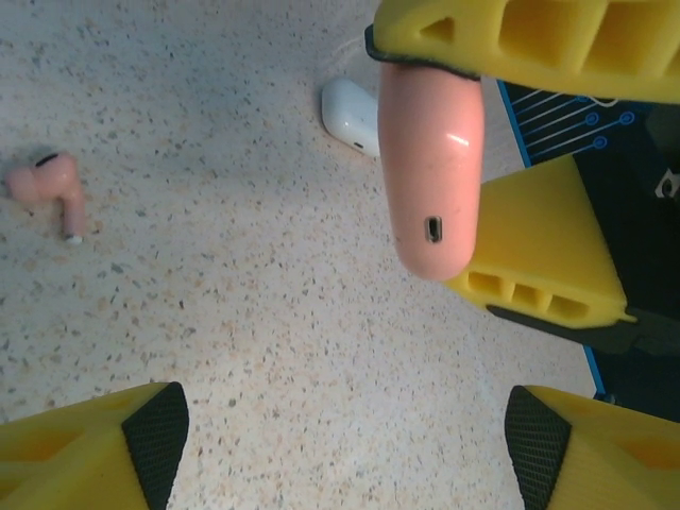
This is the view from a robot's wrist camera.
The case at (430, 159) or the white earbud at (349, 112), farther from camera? the white earbud
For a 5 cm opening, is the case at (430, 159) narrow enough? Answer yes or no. yes
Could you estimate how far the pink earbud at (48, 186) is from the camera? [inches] 5.5 in
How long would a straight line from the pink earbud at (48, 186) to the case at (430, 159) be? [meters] 0.133 m
